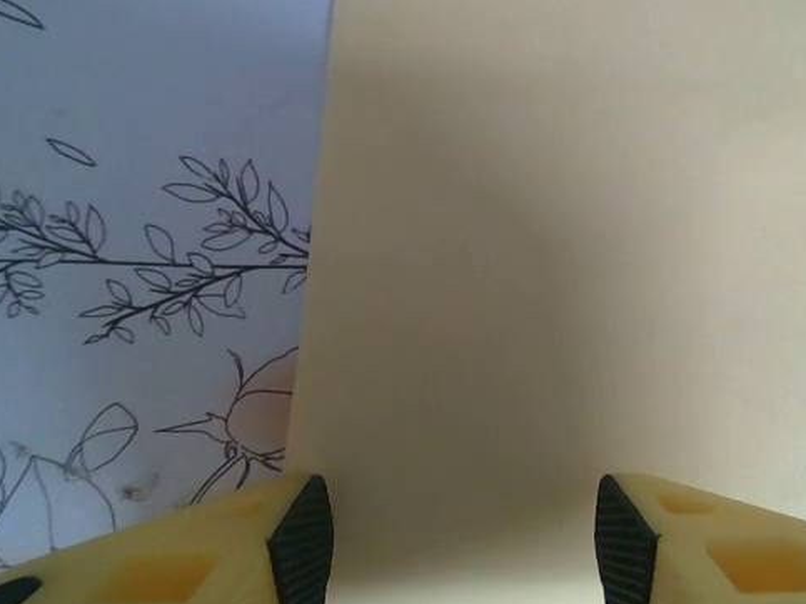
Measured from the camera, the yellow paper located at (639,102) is 3.8 inches away.
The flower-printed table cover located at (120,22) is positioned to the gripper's left.
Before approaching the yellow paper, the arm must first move 1.0 inches right and 2.0 inches up.
